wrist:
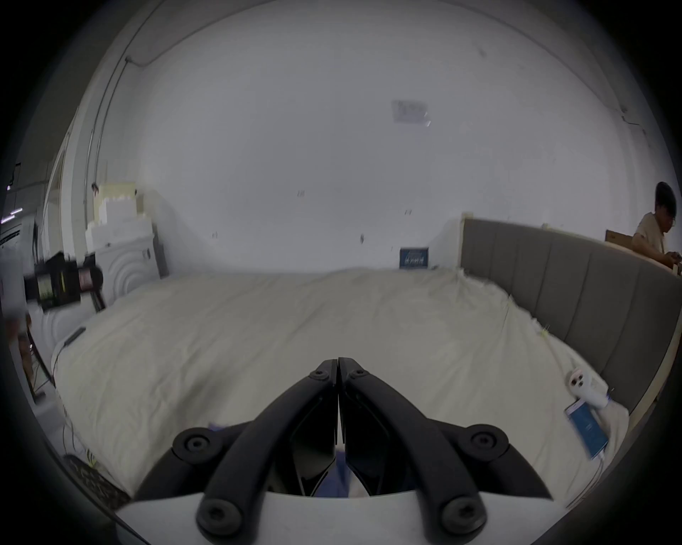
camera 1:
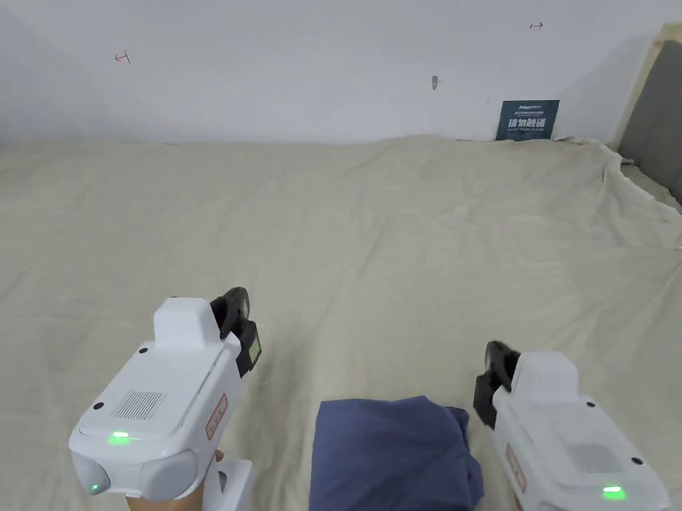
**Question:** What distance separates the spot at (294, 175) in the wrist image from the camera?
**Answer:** 1057 mm

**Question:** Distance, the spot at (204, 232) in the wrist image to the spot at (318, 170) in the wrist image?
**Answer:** 897 mm

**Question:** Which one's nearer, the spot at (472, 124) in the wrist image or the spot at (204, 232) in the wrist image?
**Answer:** The spot at (472, 124) in the wrist image

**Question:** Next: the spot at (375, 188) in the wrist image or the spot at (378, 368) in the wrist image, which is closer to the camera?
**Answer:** The spot at (378, 368) in the wrist image

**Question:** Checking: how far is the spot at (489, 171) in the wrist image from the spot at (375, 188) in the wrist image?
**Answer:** 786 mm

